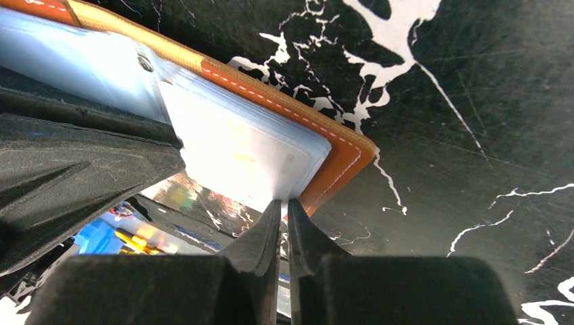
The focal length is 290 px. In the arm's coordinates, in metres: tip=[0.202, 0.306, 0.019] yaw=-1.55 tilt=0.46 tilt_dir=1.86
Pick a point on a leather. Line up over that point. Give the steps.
Leather: at (353, 150)
Spot straight below the gripper: (289, 192)
Offset right in the image ~ 0.025 m
Offset up in the image ~ 0.058 m
Image right, in the arm's axes = (cos(yaw), sin(yaw)) = (cos(-1.55), sin(-1.55)) = (0.021, -1.000)
Image up, in the arm's axes = (-sin(yaw), cos(yaw)) = (1.000, 0.021)
Move = offset right * image right + offset up * image up = 0.025 * (0.021, -1.000) + 0.058 * (1.000, 0.021) = (0.059, -0.024) m
Target = tip + move = (0.202, 0.306) + (0.059, -0.024) = (0.261, 0.282) m
Distance to move = sqrt(0.059**2 + (-0.024)**2) = 0.064 m
Lined up already (within 0.02 m)? 0.064 >= 0.02, so no
